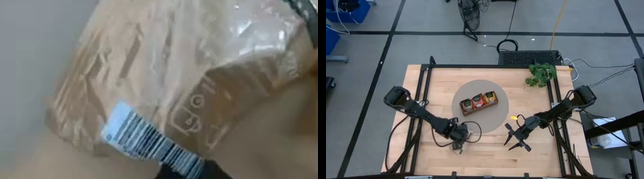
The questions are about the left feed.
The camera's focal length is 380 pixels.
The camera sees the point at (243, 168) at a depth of 0.11 metres.
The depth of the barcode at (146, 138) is 0.09 metres.
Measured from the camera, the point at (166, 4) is 0.09 metres away.
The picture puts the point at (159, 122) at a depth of 0.09 metres.
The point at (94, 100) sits 0.09 metres from the camera.
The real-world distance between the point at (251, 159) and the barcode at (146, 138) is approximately 0.04 metres.
